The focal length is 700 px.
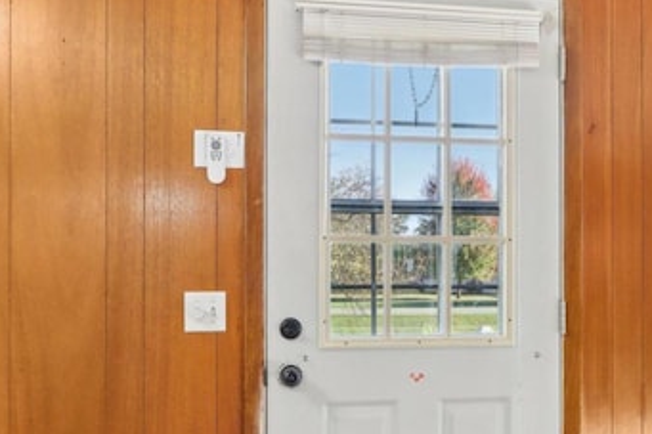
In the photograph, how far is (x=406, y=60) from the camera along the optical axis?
2247 mm

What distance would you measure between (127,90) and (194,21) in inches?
11.7

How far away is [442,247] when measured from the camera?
7.36 feet

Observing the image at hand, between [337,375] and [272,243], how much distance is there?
1.52ft

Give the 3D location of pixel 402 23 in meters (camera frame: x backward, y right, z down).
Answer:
(-2.25, 0.25, -0.60)

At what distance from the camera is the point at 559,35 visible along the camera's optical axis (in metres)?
2.35

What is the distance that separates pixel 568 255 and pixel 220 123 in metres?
1.21

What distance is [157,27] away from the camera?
7.33 ft

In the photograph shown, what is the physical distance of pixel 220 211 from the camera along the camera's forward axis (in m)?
2.21

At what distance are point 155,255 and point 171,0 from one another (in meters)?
0.78

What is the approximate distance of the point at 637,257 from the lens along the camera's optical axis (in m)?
2.31

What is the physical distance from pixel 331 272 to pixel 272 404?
0.45m

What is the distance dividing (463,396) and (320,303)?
0.56 m

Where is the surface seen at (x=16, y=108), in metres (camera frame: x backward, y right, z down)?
(-2.17, -0.92, -0.32)

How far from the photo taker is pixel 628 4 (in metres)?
2.39

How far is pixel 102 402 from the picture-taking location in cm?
211

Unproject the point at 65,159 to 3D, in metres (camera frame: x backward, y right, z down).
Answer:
(-2.18, -0.78, -0.17)

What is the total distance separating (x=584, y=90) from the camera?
2346 millimetres
